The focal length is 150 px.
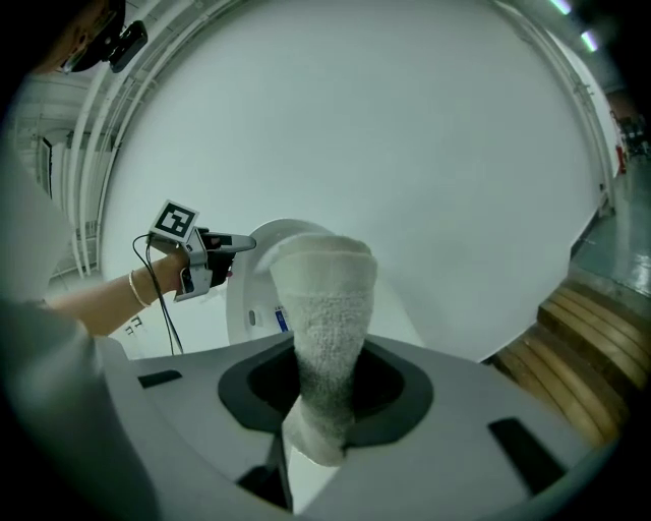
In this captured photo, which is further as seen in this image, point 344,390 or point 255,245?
point 255,245

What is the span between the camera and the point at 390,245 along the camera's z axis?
0.417 m

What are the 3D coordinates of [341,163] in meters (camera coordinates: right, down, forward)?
(0.040, -0.259, 0.382)

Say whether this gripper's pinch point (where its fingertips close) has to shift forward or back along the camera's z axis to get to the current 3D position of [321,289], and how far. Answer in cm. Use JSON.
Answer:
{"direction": "back", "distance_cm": 2.9}

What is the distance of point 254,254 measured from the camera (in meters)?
0.344

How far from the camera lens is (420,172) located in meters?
0.350

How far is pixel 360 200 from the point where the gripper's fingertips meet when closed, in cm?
37.4

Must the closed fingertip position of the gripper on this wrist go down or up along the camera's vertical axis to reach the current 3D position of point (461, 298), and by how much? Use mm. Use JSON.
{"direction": "down", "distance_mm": 84}

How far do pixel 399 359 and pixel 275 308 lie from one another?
33.5cm

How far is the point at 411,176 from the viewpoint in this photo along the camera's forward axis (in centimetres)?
35.8

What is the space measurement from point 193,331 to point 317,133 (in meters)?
1.193

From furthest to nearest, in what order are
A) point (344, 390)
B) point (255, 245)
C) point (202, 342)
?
point (202, 342)
point (255, 245)
point (344, 390)

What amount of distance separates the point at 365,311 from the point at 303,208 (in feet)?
1.318

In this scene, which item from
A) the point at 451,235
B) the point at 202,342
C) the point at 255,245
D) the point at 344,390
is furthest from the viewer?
the point at 202,342

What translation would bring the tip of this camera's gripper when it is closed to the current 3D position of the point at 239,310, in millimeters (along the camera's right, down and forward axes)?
(-208, 77, 236)

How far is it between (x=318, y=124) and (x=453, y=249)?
1.761ft

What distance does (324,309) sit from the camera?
76mm

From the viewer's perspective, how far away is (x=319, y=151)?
1.251ft

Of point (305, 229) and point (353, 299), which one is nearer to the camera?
point (353, 299)

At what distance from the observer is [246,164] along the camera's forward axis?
1.388 ft

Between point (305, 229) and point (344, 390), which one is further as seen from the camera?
point (305, 229)

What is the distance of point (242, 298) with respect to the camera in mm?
347

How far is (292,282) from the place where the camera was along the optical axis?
83 mm

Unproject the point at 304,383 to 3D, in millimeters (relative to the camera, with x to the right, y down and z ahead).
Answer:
(-13, 75, 78)

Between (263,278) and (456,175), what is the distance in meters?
0.589

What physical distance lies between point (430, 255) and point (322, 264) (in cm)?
44.8

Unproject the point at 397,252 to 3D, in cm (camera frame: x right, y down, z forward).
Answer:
(20.2, -1.6, 41.9)
